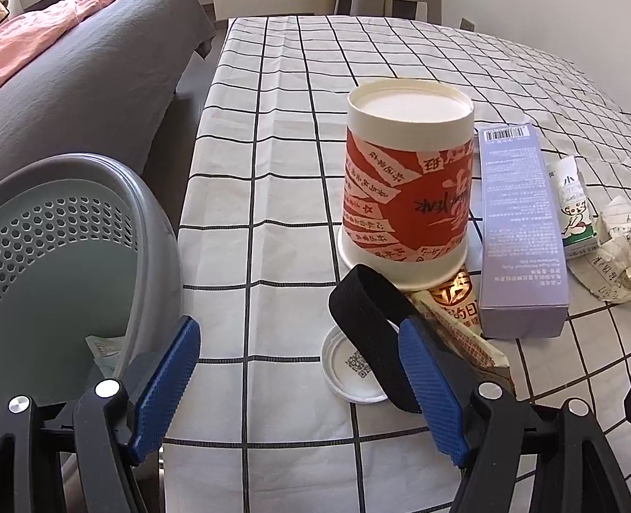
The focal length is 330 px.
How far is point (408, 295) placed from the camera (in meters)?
0.15

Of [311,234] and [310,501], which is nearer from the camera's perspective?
[310,501]

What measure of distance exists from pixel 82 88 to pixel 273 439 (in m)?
0.51

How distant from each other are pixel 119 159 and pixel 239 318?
1.559 ft

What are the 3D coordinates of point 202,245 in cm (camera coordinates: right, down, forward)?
(-6.1, -0.6, 17.4)

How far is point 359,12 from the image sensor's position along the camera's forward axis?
768 millimetres

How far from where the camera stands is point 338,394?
132 millimetres

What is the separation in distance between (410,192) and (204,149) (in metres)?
0.15

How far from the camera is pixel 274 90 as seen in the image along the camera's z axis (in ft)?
0.87

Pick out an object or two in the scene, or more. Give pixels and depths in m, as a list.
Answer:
- white lid (351,371): 0.140 m

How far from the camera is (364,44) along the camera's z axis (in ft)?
1.16

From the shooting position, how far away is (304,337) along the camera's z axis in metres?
0.15

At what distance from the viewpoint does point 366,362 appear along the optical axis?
0.422ft

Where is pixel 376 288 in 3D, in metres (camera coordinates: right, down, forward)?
(0.025, 0.013, 0.136)

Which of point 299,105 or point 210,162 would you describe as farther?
point 299,105

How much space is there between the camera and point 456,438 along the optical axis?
0.07m

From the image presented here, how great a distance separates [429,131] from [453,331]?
0.275 feet

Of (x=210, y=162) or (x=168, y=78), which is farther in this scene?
(x=168, y=78)
